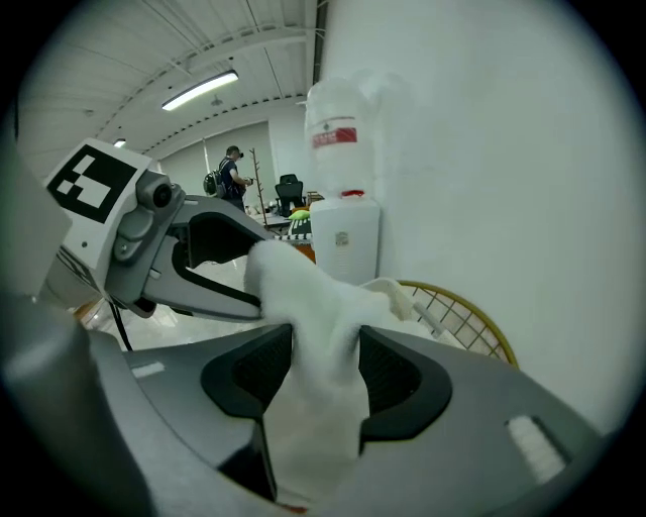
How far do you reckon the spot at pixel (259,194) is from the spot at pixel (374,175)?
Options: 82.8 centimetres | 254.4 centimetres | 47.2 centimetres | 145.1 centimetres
254.4 centimetres
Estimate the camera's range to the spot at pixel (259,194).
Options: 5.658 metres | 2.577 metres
2.577 metres
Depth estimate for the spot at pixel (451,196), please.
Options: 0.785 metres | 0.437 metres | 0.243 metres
0.243 metres
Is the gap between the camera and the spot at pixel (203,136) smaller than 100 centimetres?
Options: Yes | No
No
